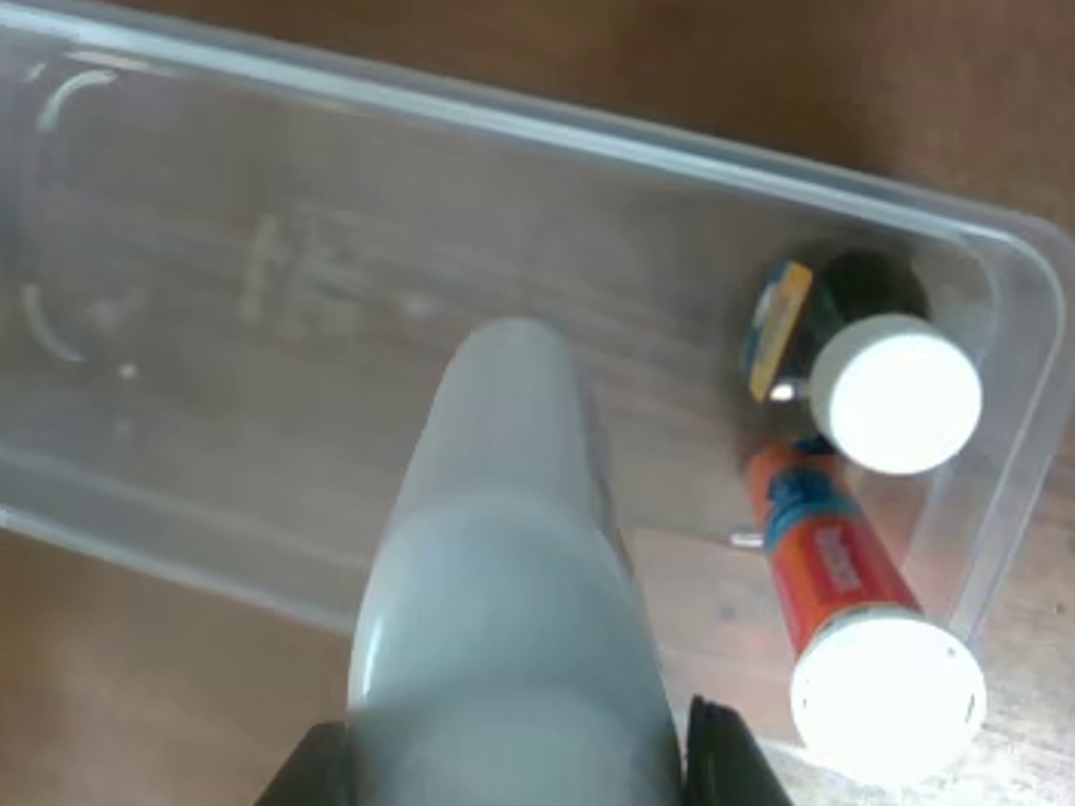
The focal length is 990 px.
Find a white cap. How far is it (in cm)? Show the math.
Location: (893, 383)
Edge pixels: (837, 336), (954, 453)
Size in the image = √((954 - 837)² + (453 - 336)²) = 165 px
Real size ≈ 3.2 cm
Depth = focal length × real size / size in the image = 990 × 3.2 / 165 = 19.2 cm
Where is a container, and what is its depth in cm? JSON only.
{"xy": [148, 236], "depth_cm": 34.1}
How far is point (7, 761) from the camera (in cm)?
41.4
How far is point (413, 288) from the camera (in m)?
0.327
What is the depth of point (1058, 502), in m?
0.304
